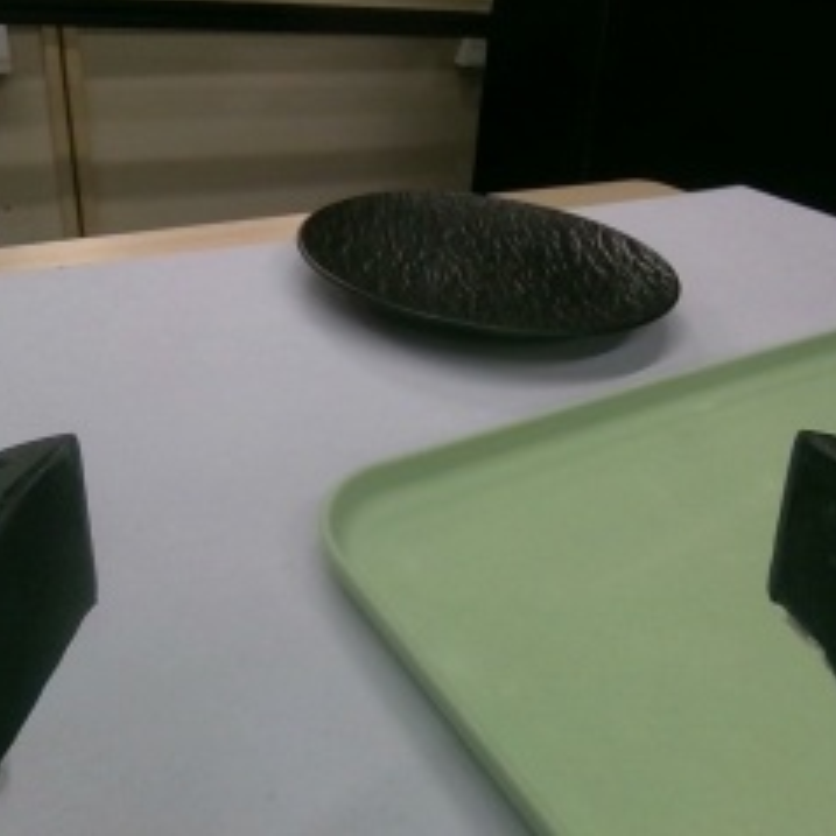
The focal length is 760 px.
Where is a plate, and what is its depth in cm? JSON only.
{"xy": [463, 260], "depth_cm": 44.4}
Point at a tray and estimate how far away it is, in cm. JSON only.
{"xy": [550, 547], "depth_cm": 24.4}
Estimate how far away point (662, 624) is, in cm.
22.1
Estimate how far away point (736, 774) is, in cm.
18.2
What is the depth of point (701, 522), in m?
0.263
